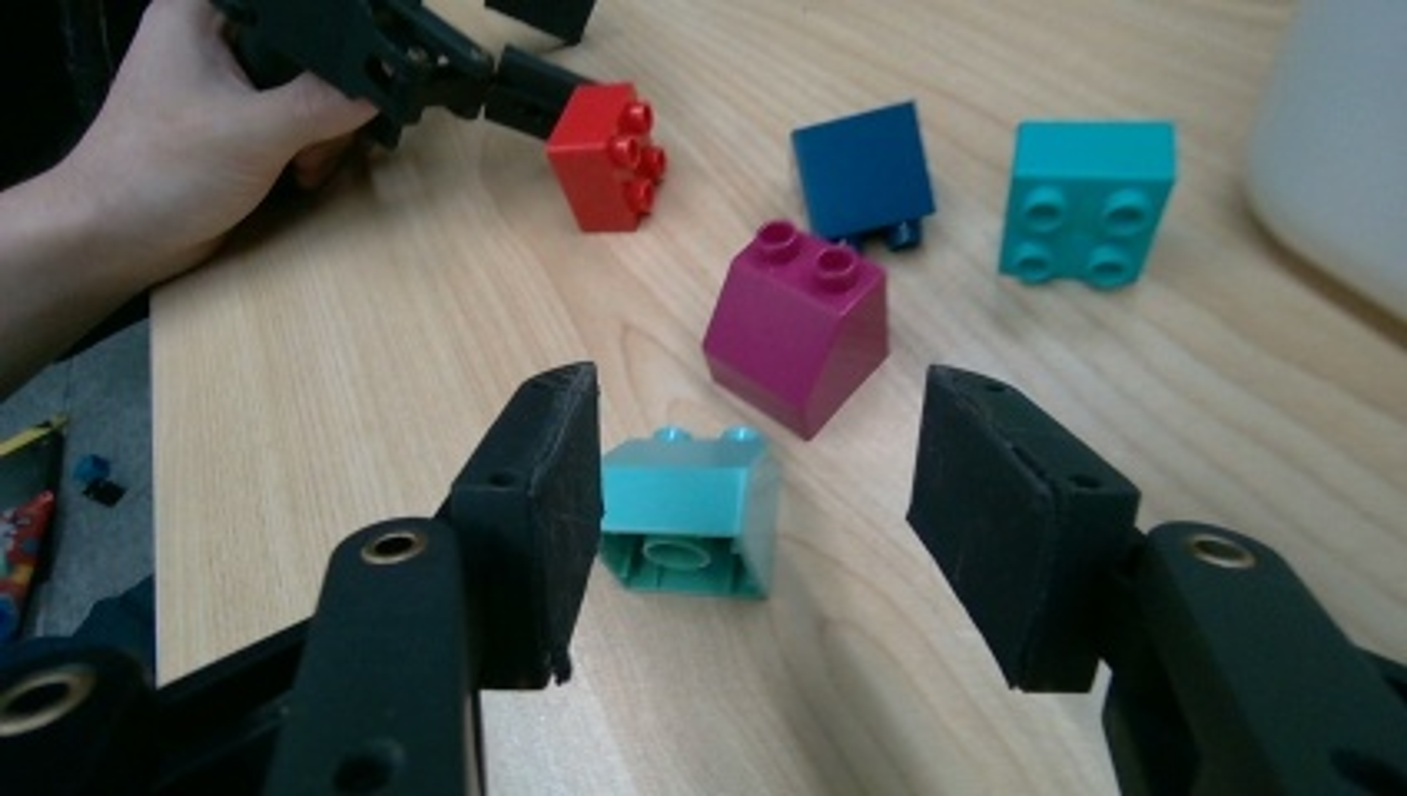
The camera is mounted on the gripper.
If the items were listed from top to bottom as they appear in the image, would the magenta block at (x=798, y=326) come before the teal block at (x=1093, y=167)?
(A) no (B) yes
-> A
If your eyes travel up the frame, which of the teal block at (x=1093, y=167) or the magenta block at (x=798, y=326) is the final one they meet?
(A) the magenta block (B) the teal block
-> B
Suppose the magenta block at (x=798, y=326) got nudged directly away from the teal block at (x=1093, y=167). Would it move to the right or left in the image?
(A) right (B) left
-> B
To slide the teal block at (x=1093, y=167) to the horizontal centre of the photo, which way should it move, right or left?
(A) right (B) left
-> B
